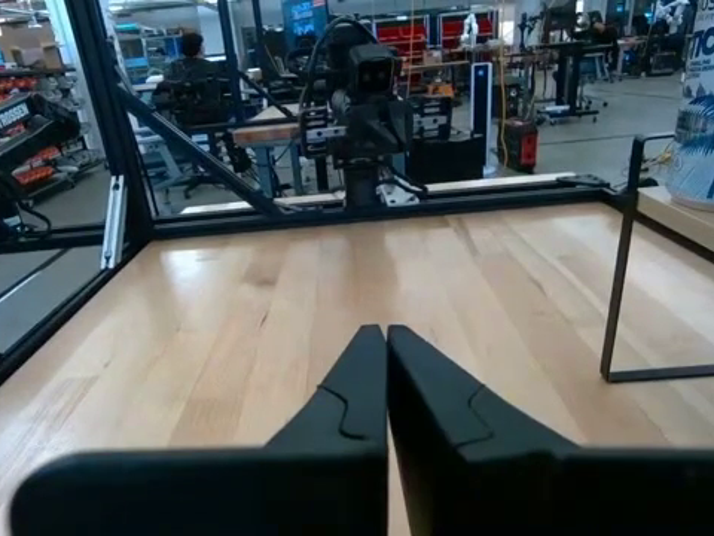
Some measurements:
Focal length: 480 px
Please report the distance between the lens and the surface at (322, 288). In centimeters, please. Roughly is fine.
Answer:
55 cm.
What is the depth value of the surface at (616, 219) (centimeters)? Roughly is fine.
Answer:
67 cm.
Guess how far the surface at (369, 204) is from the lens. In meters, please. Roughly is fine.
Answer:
0.76 m.
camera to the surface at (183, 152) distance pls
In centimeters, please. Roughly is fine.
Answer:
70 cm.
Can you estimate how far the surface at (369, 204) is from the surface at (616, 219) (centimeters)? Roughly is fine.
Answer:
34 cm.
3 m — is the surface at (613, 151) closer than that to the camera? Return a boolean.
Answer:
False
